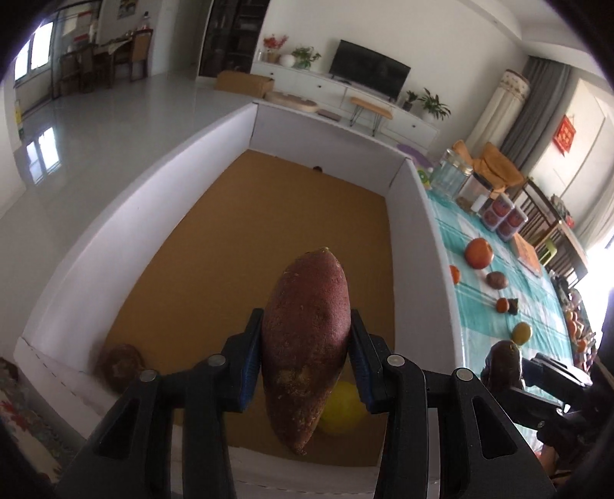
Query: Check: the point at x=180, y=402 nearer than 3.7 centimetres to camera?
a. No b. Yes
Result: a
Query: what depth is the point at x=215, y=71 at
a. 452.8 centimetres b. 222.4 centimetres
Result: b
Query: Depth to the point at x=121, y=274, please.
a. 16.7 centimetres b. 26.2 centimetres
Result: a
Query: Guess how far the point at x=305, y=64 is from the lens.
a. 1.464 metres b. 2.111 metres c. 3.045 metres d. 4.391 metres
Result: b
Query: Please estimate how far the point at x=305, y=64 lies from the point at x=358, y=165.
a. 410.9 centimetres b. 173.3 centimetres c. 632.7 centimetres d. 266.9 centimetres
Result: d
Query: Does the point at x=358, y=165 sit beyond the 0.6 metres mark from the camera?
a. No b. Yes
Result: a
